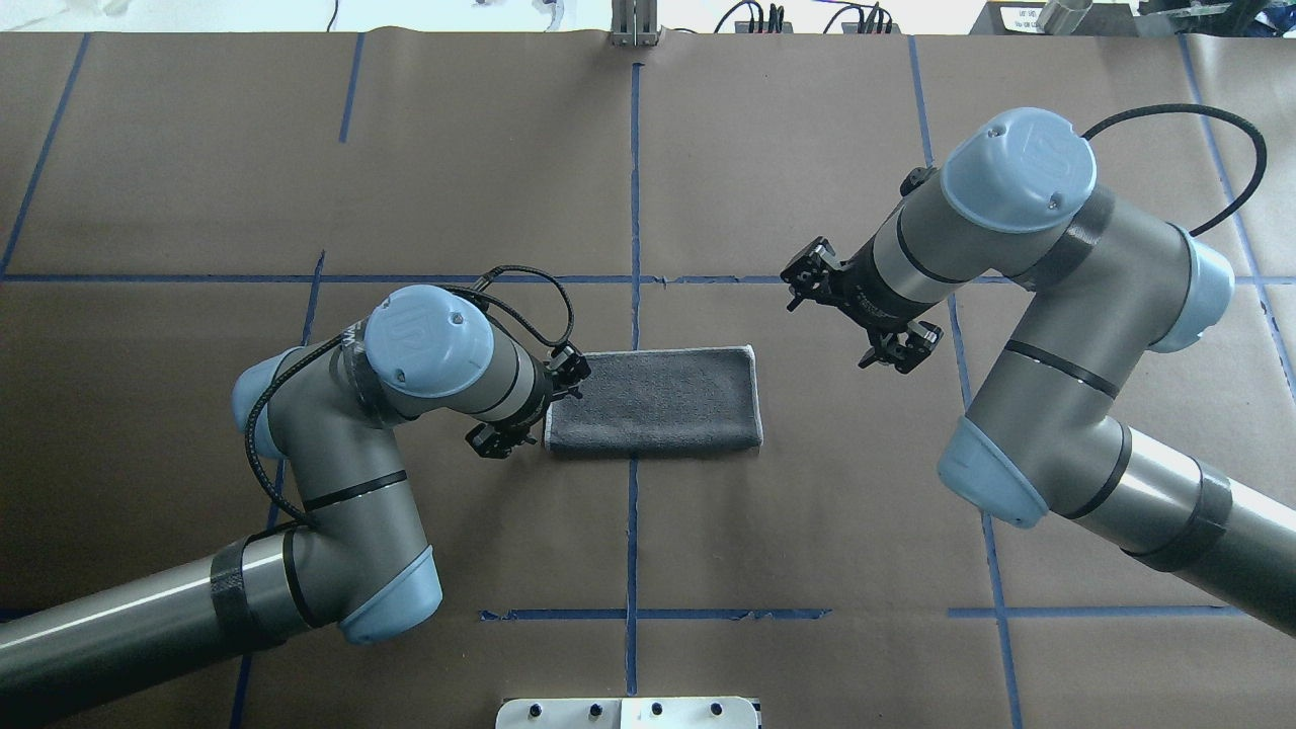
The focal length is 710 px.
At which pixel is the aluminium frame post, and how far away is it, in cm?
(634, 23), 99.2 cm
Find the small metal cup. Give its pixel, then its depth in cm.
(1058, 17), 107.7 cm
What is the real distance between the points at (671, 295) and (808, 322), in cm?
17.3
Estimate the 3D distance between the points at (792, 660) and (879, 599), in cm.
11.6
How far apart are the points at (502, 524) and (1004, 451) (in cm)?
52.9
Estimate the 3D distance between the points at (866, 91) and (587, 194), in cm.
42.6
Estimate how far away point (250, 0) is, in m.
1.197
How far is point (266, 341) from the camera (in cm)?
86.1
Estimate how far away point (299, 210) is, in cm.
93.1
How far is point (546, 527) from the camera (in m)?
0.788
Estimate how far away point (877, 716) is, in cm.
72.3
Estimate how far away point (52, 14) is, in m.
1.169
